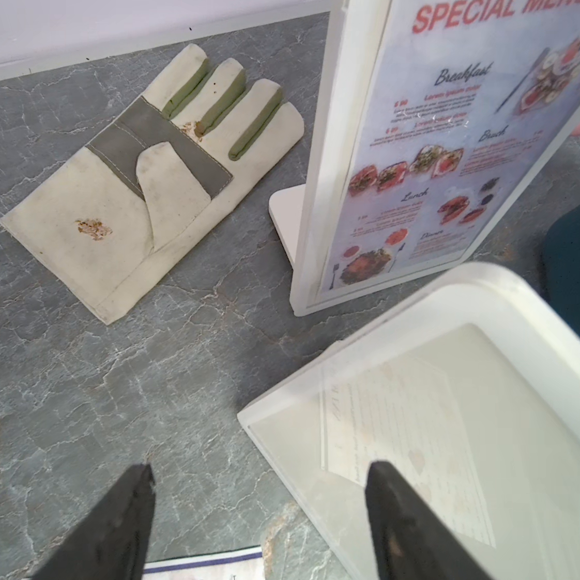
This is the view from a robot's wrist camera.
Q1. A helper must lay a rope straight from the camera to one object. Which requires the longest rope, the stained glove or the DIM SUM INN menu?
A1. The stained glove

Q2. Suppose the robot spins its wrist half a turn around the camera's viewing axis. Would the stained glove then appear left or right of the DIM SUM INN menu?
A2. Right

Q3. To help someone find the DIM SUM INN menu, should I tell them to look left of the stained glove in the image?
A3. No

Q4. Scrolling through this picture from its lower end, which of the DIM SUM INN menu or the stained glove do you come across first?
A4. The stained glove

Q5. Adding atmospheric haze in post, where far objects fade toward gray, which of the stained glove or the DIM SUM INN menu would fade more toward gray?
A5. The stained glove

